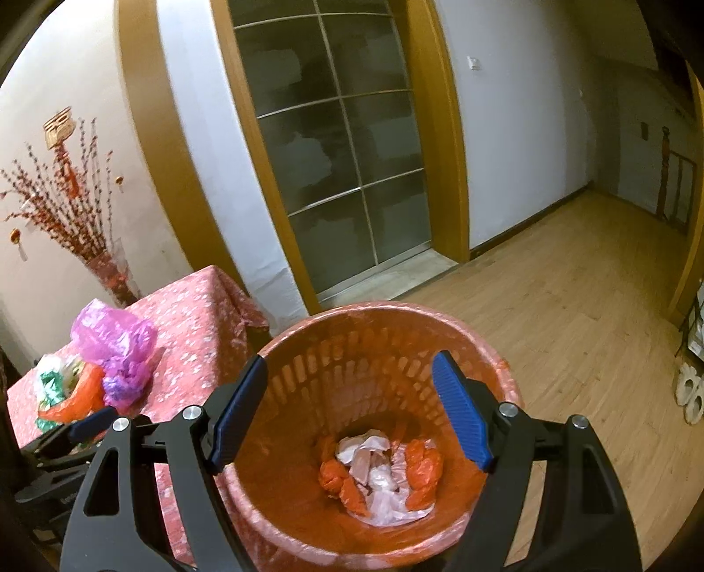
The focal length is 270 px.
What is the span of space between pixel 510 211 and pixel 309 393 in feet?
6.126

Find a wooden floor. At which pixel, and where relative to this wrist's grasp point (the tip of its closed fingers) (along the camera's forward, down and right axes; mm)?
(572, 308), offset (953, 78, 1176)

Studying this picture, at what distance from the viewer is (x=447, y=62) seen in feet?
2.999

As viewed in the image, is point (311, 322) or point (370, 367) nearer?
point (311, 322)

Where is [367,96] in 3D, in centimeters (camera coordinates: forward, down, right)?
(114.8, -98.4, 8.4)

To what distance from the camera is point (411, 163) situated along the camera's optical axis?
1448mm

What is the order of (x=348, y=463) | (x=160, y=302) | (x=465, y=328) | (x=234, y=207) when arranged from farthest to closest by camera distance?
(x=234, y=207)
(x=160, y=302)
(x=348, y=463)
(x=465, y=328)

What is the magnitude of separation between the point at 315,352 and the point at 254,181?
77.4cm

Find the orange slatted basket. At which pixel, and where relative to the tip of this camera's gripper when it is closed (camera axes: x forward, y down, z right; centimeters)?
[387, 308], offset (17.9, -1.2, 4.1)

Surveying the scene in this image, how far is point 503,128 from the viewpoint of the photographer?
4.189ft

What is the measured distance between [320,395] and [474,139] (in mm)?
1485

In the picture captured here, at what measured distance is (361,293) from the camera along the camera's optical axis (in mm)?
1576

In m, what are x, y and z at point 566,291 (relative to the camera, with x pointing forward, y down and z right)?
(1.184, 0.028, 1.224)

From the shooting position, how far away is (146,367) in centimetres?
26.0

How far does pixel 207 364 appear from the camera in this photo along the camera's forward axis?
28.2 cm

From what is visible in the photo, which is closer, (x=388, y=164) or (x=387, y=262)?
(x=388, y=164)

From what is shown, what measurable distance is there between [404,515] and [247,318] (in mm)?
506

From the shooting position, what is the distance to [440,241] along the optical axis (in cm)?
168.4

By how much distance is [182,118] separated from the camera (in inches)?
25.49
